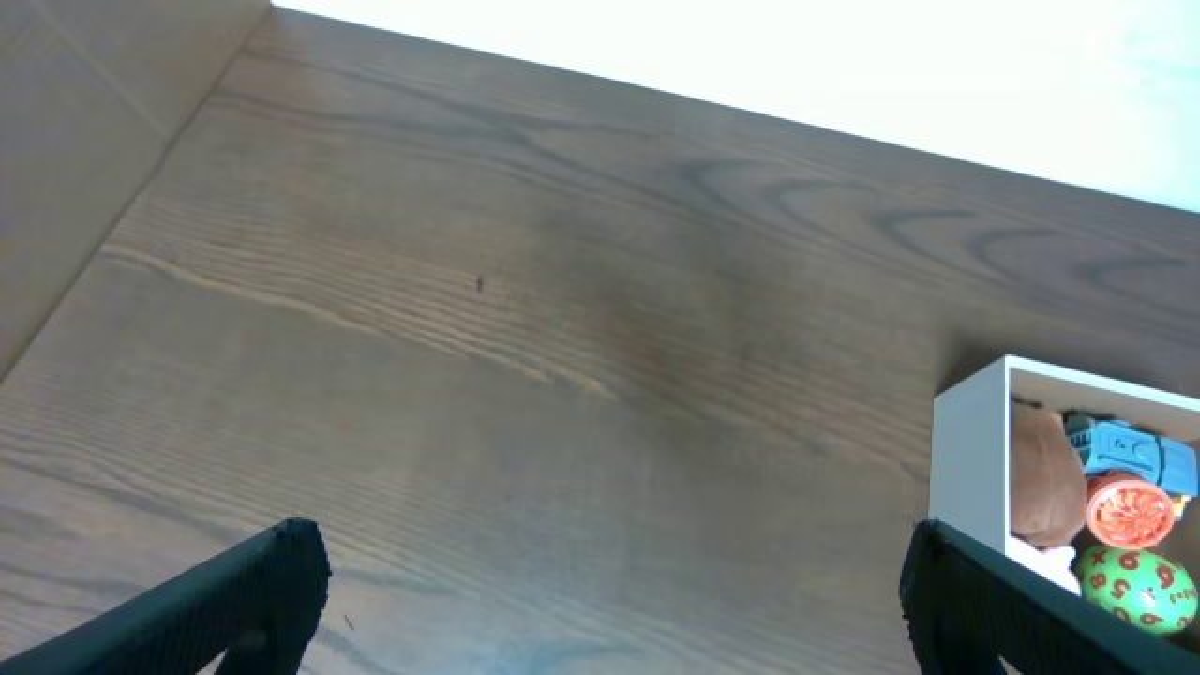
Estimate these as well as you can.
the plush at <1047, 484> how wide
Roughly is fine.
~5 centimeters
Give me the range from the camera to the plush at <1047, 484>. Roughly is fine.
~41 centimeters
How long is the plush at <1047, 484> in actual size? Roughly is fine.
~9 centimeters
